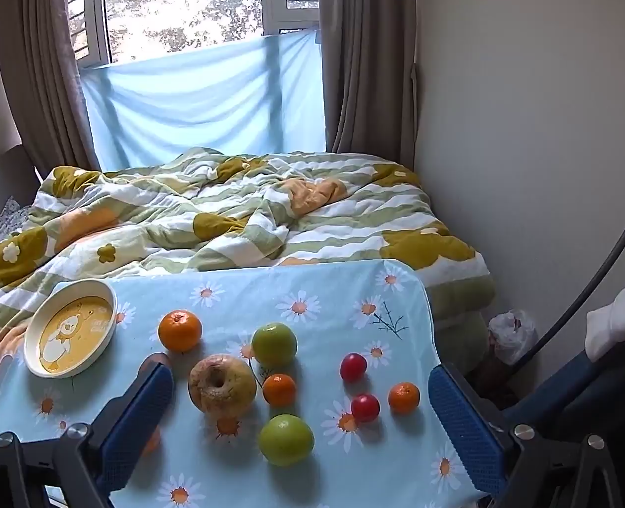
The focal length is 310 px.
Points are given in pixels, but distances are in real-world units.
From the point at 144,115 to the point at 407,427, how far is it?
1.755 meters

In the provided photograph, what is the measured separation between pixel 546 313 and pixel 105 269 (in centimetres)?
124.2

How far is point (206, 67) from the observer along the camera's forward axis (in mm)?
1279

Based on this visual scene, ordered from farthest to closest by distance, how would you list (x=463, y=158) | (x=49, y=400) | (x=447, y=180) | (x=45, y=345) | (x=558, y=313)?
(x=447, y=180), (x=463, y=158), (x=558, y=313), (x=45, y=345), (x=49, y=400)

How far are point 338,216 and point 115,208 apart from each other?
2.559ft

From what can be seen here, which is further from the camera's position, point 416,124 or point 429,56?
point 416,124

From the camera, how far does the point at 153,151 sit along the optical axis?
147.9cm

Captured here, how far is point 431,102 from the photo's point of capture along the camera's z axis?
3.677 ft

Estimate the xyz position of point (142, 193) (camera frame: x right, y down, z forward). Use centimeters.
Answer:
(-61.8, -23.6, 97.8)

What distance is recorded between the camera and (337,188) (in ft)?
3.404

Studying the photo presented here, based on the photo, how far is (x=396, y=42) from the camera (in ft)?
3.703

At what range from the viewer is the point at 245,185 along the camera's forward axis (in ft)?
3.694

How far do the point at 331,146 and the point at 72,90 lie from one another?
4.612 feet

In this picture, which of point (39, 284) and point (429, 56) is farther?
point (429, 56)

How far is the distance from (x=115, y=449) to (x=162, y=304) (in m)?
0.414

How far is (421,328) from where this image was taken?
1.234 feet

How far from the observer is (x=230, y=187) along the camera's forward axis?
114.6 centimetres

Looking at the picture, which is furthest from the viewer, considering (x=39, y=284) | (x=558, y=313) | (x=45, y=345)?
(x=39, y=284)

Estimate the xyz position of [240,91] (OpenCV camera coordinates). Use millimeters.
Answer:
(-357, -848, 1390)

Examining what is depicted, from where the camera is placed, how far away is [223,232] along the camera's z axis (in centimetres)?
84.6

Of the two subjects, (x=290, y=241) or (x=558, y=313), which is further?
(x=290, y=241)

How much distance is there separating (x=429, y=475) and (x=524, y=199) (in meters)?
0.743

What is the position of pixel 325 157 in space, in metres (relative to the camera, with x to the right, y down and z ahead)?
(0.060, -0.438, 1.332)
